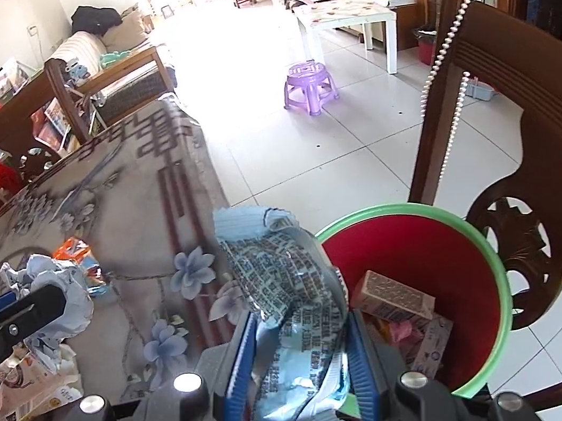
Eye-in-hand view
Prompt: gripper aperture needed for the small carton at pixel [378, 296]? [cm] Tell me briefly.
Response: 5.4 cm

